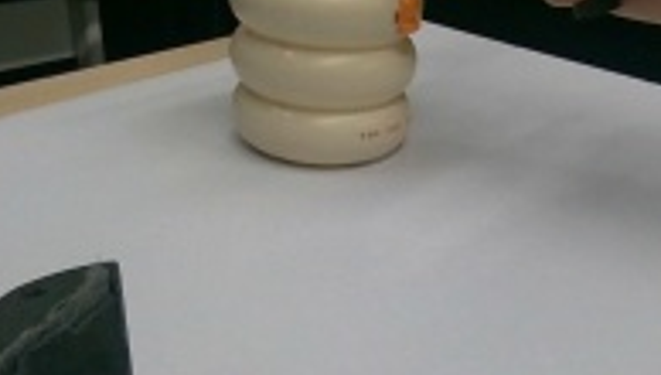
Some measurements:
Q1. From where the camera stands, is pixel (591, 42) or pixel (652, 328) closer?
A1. pixel (652, 328)

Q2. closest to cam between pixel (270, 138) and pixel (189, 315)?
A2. pixel (189, 315)

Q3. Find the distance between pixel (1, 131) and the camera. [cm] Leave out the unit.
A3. 43.1

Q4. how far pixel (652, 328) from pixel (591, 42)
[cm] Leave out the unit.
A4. 44.4

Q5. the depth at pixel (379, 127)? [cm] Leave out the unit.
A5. 40.2

